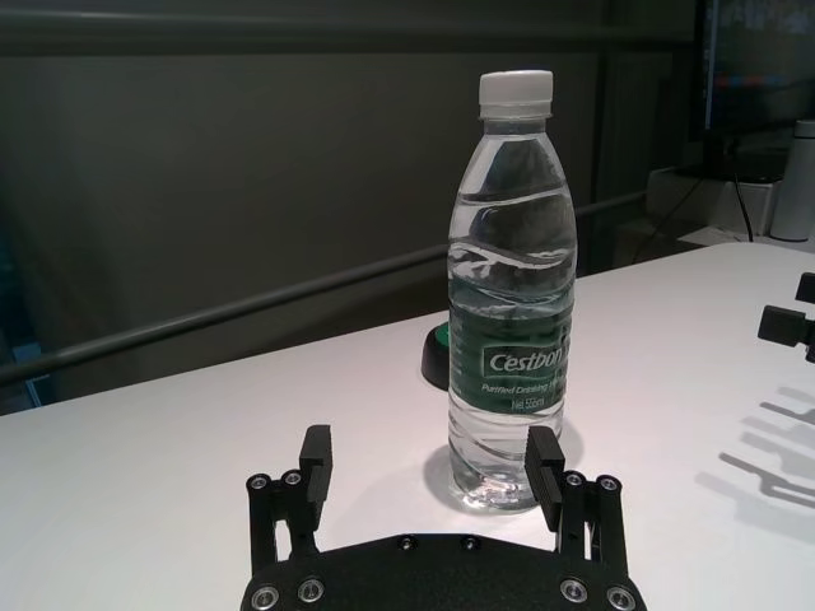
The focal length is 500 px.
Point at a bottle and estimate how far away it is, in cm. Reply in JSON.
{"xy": [513, 293], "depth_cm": 23.4}
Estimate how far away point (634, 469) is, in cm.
31.0
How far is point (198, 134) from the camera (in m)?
0.797
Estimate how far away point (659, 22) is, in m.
1.213
